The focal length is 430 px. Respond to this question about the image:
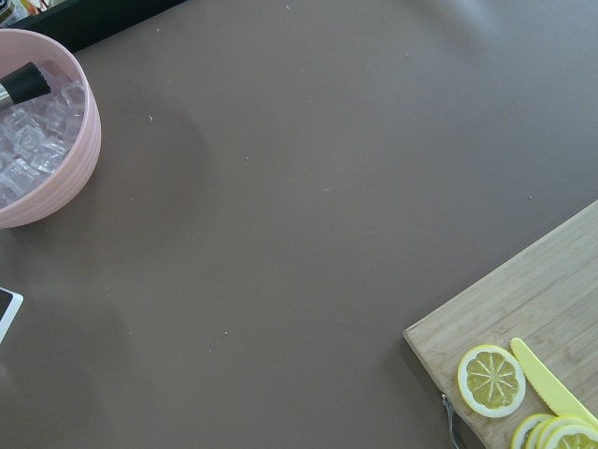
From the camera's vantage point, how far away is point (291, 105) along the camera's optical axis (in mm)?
491

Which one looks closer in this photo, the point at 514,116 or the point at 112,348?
the point at 112,348

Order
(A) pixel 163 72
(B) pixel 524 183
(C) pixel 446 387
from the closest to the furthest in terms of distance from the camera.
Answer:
(C) pixel 446 387 → (B) pixel 524 183 → (A) pixel 163 72

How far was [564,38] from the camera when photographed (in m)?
0.51

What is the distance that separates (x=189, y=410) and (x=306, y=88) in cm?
35.7

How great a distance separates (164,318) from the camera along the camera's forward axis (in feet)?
1.37

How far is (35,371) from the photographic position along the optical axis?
0.41 m

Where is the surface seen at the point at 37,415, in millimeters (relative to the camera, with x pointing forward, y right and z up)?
(393, -238, -171)

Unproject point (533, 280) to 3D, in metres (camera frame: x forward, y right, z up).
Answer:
(0.406, 0.219, -0.050)

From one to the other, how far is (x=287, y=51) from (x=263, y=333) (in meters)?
0.33

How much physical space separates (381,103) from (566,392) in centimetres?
33.3

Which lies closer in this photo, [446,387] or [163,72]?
[446,387]

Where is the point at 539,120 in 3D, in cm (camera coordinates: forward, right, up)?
(47.7, 26.4, 11.7)

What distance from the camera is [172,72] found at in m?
0.51

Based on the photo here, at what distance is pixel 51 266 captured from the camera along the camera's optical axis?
438mm

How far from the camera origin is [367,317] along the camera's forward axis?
41.3 cm

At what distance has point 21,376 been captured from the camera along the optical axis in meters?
0.40

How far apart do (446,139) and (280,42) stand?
22.5 cm

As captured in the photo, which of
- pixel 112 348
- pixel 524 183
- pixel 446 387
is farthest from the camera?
pixel 524 183

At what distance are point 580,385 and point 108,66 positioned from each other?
58.9 centimetres

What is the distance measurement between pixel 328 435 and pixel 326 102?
1.120ft

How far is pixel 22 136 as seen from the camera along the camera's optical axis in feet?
1.34
